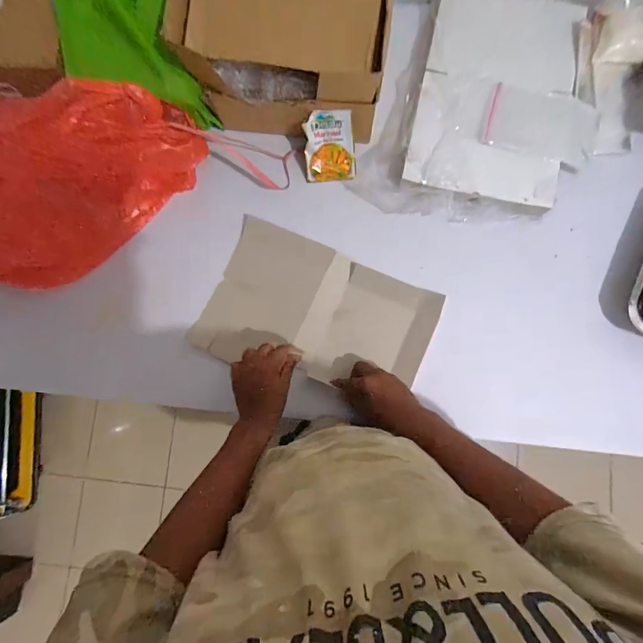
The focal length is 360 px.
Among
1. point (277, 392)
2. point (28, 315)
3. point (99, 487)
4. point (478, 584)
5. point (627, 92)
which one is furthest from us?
point (99, 487)

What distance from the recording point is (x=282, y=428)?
0.50 metres

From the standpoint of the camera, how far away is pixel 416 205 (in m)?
0.60

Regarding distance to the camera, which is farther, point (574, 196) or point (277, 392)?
point (574, 196)

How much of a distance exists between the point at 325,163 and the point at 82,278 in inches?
20.55

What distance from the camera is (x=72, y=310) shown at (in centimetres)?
73.6

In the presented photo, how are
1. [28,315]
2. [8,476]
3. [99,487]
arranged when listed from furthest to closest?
[99,487]
[8,476]
[28,315]

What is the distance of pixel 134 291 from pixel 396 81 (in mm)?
658

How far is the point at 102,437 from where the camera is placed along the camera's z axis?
4.302 feet

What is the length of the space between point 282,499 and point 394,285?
15.31 inches

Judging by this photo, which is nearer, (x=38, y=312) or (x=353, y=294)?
(x=353, y=294)

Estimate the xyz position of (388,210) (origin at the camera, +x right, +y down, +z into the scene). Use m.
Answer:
(0.114, -0.190, 0.619)

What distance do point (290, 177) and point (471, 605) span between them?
24.34 inches

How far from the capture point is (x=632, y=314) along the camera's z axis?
533 millimetres

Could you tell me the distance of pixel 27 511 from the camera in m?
1.18

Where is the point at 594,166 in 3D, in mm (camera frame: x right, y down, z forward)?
(439, -249, 583)

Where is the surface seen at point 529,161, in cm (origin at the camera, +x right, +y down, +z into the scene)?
(33.2, -25.6, 57.8)

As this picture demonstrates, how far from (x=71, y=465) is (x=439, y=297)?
4.519 feet

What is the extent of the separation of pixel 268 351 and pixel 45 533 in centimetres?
129.7

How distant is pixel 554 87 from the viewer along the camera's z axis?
0.57 m

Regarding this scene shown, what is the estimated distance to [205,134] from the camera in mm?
562

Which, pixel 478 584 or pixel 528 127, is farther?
pixel 528 127

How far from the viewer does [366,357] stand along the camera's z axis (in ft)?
1.92
